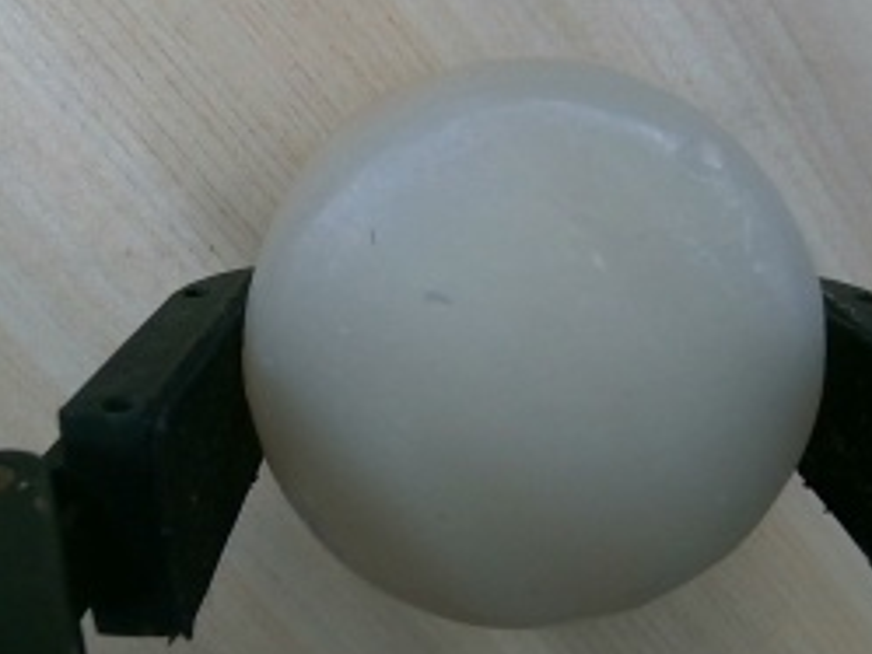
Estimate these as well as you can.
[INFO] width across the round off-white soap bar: 2.4 in
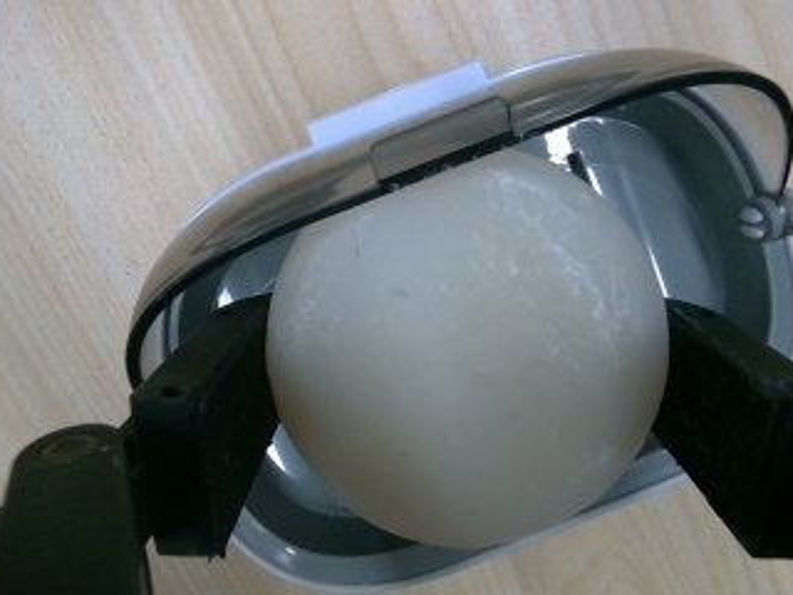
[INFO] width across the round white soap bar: 2.4 in
